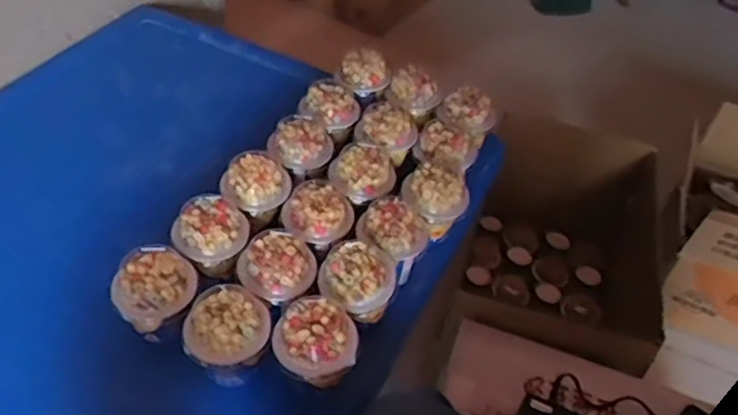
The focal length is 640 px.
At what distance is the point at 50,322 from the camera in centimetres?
59.0

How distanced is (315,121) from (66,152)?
28.7cm

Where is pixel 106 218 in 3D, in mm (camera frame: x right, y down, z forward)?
(-272, 11, 666)

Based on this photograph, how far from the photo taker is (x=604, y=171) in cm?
115.5

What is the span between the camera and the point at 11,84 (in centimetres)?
82.5

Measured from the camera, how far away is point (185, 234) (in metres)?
0.576

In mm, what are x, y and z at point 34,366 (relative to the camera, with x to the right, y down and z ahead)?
(-290, 137, 558)

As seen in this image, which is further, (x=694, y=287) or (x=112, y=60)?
(x=694, y=287)

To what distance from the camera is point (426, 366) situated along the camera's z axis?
97.7 centimetres

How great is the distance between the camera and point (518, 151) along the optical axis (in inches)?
46.39

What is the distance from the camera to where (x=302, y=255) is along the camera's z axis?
573 mm

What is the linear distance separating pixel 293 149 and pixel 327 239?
11.5 cm

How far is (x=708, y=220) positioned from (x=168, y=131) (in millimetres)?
841

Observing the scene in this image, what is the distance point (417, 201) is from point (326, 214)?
9.8 centimetres

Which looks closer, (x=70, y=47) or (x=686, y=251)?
(x=70, y=47)

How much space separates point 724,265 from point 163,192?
92.9 cm

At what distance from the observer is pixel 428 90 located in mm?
757

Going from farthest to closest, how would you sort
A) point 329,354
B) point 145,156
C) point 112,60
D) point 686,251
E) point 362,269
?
1. point 686,251
2. point 112,60
3. point 145,156
4. point 362,269
5. point 329,354

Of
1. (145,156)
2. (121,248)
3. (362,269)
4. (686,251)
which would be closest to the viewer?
(362,269)

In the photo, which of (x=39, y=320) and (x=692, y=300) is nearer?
(x=39, y=320)

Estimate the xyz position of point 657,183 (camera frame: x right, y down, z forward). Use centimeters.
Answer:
(50.9, -4.2, 113.9)

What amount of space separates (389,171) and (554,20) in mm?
1716

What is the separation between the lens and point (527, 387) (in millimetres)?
834
